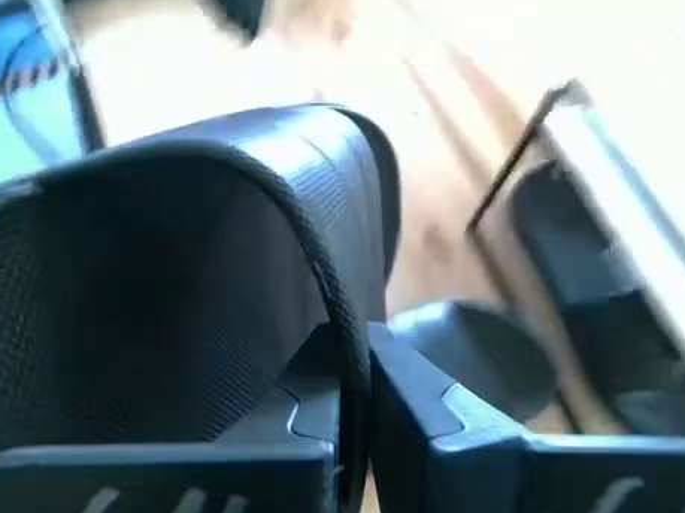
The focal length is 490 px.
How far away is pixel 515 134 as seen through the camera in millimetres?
488

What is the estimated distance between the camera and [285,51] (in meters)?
0.53

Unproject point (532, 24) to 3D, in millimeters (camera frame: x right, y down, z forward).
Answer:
(210, -259, 555)

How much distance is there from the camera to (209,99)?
494 millimetres

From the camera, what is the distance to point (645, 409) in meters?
0.37

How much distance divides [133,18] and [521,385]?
1.806 feet

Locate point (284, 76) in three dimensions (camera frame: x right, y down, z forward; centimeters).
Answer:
(-6.2, -19.0, 51.0)

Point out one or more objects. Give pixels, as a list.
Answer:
- black ribbed slide (194, 276)

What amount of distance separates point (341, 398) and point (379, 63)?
505 mm

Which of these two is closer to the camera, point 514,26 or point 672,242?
point 672,242

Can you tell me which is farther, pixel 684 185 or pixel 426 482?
pixel 684 185

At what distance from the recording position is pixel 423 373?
80mm

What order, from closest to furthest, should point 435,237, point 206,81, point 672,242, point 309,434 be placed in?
point 309,434 → point 672,242 → point 435,237 → point 206,81

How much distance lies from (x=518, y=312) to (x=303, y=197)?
0.36m

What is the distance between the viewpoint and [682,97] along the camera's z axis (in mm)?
517

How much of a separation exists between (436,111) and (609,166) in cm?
23.0

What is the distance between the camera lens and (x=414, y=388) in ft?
0.25

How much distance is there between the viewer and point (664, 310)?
27.6 centimetres
